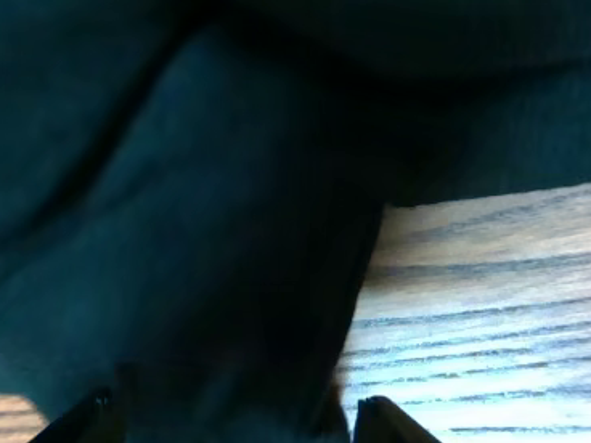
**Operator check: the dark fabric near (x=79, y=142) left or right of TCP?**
Left.

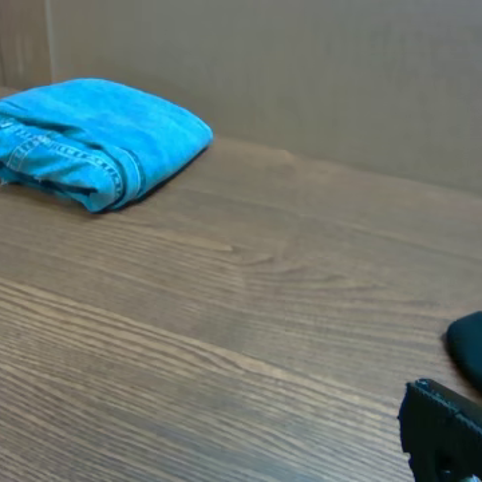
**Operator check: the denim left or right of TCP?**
Left.

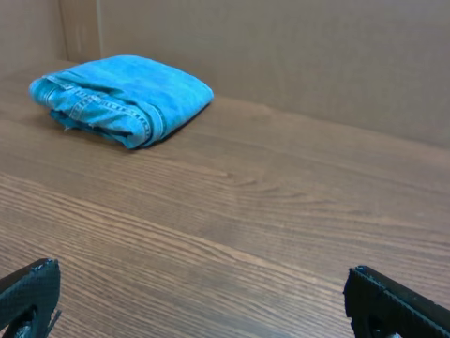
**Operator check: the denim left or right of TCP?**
Left.

